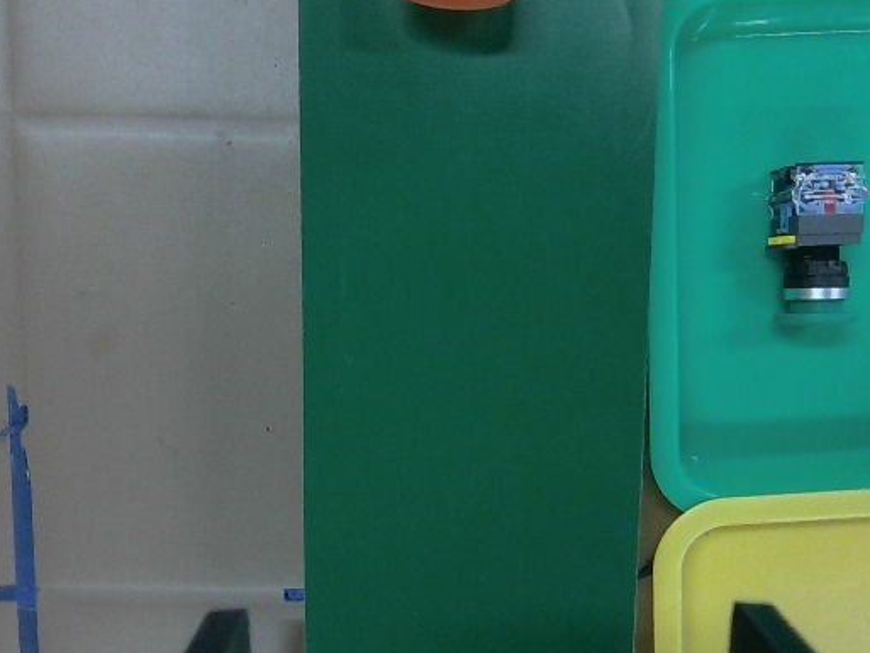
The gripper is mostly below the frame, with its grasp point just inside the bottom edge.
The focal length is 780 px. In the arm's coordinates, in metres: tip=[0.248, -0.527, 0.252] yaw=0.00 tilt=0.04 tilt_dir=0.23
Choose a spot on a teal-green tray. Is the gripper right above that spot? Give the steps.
Teal-green tray: pixel (828, 61)
Where the gripper would land: (442, 441)
Gap right in the picture ≈ 0.199 m
Gap up in the picture ≈ 0.175 m
Picture right, in the arm's axes = (cos(yaw), sin(yaw)) = (cos(0.00), sin(0.00)) = (1.000, 0.000)
Picture up, in the arm's axes = (-sin(yaw), cos(yaw)) = (0.000, 1.000)
Move = gap right × picture right + gap up × picture up = 0.199 × (1.000, 0.000) + 0.175 × (0.000, 1.000) = (0.199, 0.175) m
Target = tip + move = (0.248, -0.527) + (0.199, 0.175) = (0.447, -0.352) m
Length of the move = √(0.199² + 0.175²) = 0.265 m
Lined up (within 0.02 m)? 0.265 ≥ 0.02, so no
